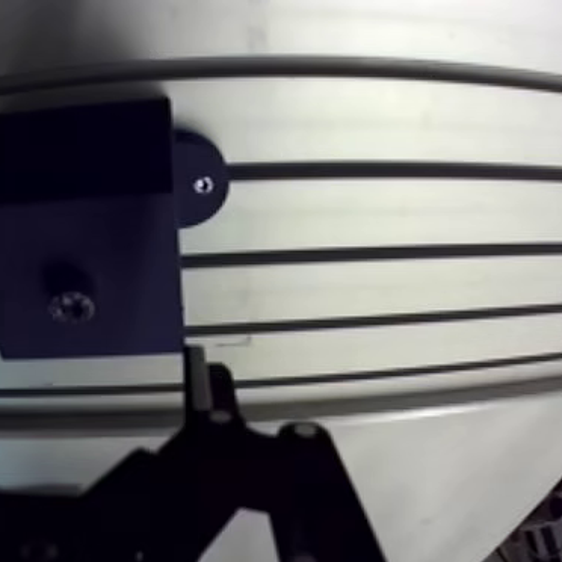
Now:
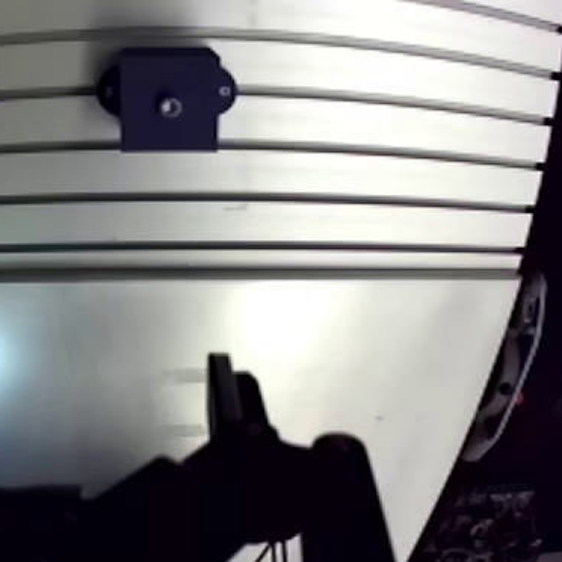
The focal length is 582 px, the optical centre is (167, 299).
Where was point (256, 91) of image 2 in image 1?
[265, 171]
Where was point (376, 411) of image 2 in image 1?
[423, 516]
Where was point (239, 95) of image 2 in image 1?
[235, 182]
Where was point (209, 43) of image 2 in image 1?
[172, 90]
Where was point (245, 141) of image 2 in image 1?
[249, 253]
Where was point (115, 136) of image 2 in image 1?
hidden
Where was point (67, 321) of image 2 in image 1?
[6, 467]
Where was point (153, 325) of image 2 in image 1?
hidden
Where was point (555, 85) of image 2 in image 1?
out of view
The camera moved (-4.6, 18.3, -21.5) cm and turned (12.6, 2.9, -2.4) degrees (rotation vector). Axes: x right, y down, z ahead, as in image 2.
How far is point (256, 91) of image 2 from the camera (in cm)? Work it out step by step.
In image 1: (265, 171)
Lens distortion: too large to triangulate
Estimated depth ≈ 48.3 cm
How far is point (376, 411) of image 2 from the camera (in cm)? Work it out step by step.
In image 1: (423, 516)
Lens distortion: too large to triangulate
Estimated depth ≈ 65.2 cm
